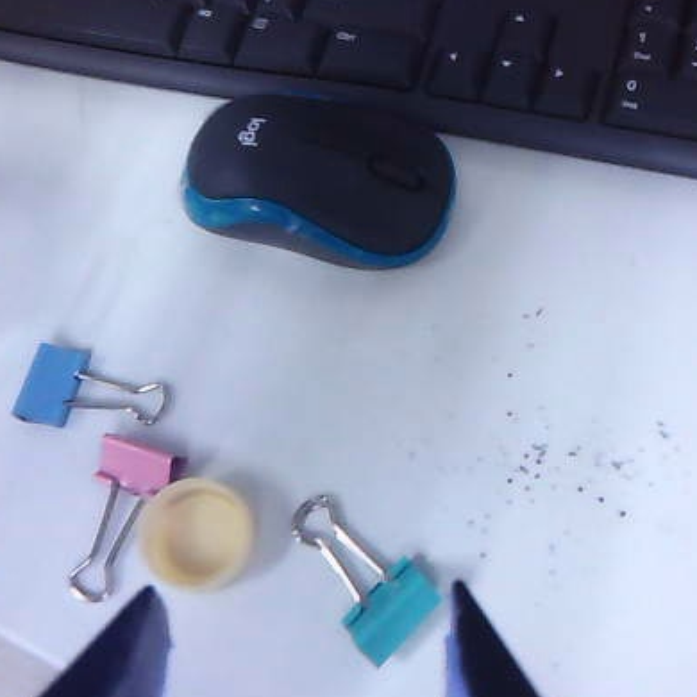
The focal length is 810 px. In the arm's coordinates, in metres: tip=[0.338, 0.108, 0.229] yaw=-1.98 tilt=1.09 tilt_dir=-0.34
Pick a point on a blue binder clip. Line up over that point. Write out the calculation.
Blue binder clip: pixel (386, 612)
Where the gripper would land: (426, 690)
Error right in the picture ≈ -0.009 m
Error up in the picture ≈ 0.019 m
Picture right, in the arm's axes = (cos(yaw), sin(yaw)) = (cos(-1.98), sin(-1.98)) = (-0.398, -0.917)
Picture up, in the arm's axes = (-sin(yaw), cos(yaw)) = (0.917, -0.398)
Move = error right * picture right + error up * picture up = -0.009 * (-0.398, -0.917) + 0.019 * (0.917, -0.398) = (0.021, 0.001) m
Goal = tip + move = (0.338, 0.108) + (0.021, 0.001) = (0.359, 0.109) m
Distance to move = sqrt(0.021^2 + 0.001^2) = 0.021 m
Lined up before moving (within 0.02 m)? 0.021 >= 0.02, so no
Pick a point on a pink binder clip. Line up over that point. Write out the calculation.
Pink binder clip: pixel (133, 467)
Where the gripper would land: (426, 690)
Error right in the picture ≈ -0.092 m
Error up in the picture ≈ 0.061 m
Picture right, in the arm's axes = (cos(yaw), sin(yaw)) = (cos(-1.98), sin(-1.98)) = (-0.398, -0.917)
Picture up, in the arm's axes = (-sin(yaw), cos(yaw)) = (0.917, -0.398)
Move = error right * picture right + error up * picture up = -0.092 * (-0.398, -0.917) + 0.061 * (0.917, -0.398) = (0.093, 0.060) m
Goal = tip + move = (0.338, 0.108) + (0.093, 0.060) = (0.431, 0.168) m
Distance to move = sqrt(0.093^2 + 0.060^2) = 0.111 m
Lined up before moving (within 0.02 m)? 0.111 >= 0.02, so no
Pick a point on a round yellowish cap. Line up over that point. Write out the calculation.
Round yellowish cap: pixel (195, 531)
Where the gripper would land: (426, 690)
Error right in the picture ≈ -0.069 m
Error up in the picture ≈ 0.042 m
Picture right, in the arm's axes = (cos(yaw), sin(yaw)) = (cos(-1.98), sin(-1.98)) = (-0.398, -0.917)
Picture up, in the arm's axes = (-sin(yaw), cos(yaw)) = (0.917, -0.398)
Move = error right * picture right + error up * picture up = -0.069 * (-0.398, -0.917) + 0.042 * (0.917, -0.398) = (0.066, 0.047) m
Goal = tip + move = (0.338, 0.108) + (0.066, 0.047) = (0.404, 0.155) m
Distance to move = sqrt(0.066^2 + 0.047^2) = 0.081 m
Lined up before moving (within 0.02 m)? 0.081 >= 0.02, so no
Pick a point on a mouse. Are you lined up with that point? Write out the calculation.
Mouse: pixel (344, 183)
Where the gripper would land: (426, 690)
Error right in the picture ≈ -0.023 m
Error up in the picture ≈ 0.145 m
Picture right, in the arm's axes = (cos(yaw), sin(yaw)) = (cos(-1.98), sin(-1.98)) = (-0.398, -0.917)
Picture up, in the arm's axes = (-sin(yaw), cos(yaw)) = (0.917, -0.398)
Move = error right * picture right + error up * picture up = -0.023 * (-0.398, -0.917) + 0.145 * (0.917, -0.398) = (0.142, -0.037) m
Goal = tip + move = (0.338, 0.108) + (0.142, -0.037) = (0.480, 0.071) m
Distance to move = sqrt(0.142^2 + (-0.037)^2) = 0.147 m
Lined up (within 0.02 m)? 0.147 >= 0.02, so no
